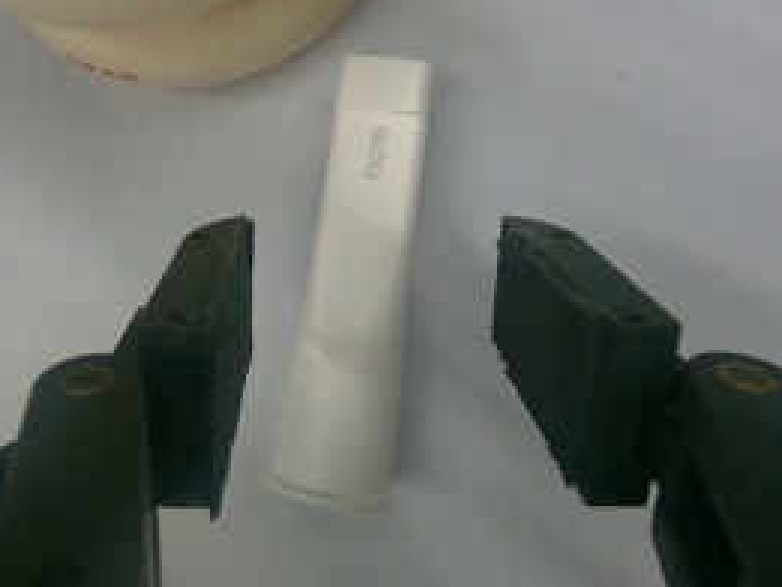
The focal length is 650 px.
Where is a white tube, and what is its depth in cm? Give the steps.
Position in the image: (343, 402)
Edge pixels: (327, 505), (372, 58)
Size in pixels = √((372 − 327)² + (505 − 58)²) = 449 px
Physical size ≈ 8.6 cm
Distance from the camera = focal length × physical size ÷ size in pixels = 650 × 8.6 ÷ 449 = 12.4 cm
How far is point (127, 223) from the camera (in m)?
0.159
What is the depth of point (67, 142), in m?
0.164
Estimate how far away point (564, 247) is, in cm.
9.2
